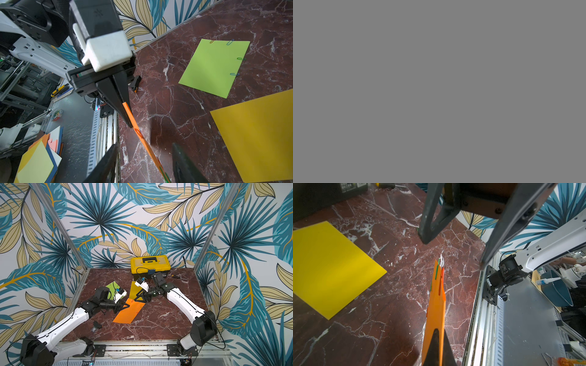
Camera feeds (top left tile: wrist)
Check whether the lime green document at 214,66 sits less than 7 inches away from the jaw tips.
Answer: no
